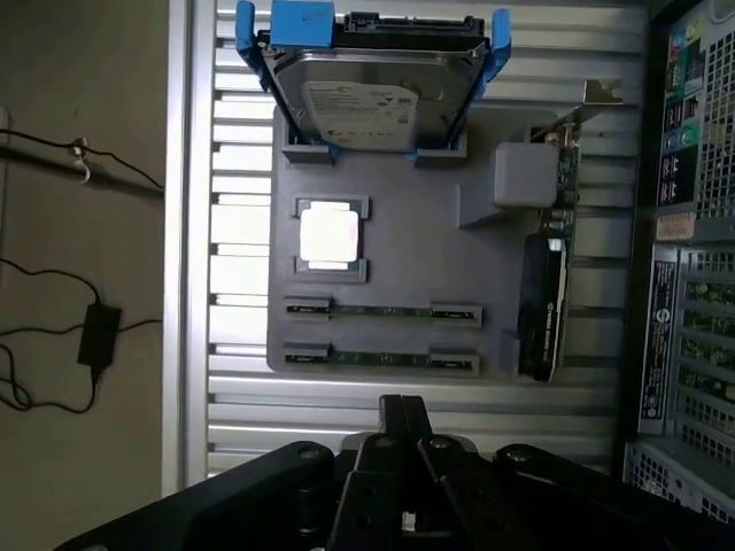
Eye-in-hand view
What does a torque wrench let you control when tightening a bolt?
How much turning force is applied
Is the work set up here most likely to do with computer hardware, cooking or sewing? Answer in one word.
Hardware
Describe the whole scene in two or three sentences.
Looking down past a black gripper, a grey fixture board holding computer parts rests on a ribbed metal surface. The parts include a hard drive in a blue-trimmed bracket, a bright square chip, two thin green circuit sticks and an expansion card standing on edge. The back of a computer case is at the right, and black cables with a small black box lie on the floor at the left.
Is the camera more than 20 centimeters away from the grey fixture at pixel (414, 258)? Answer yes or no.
Yes.
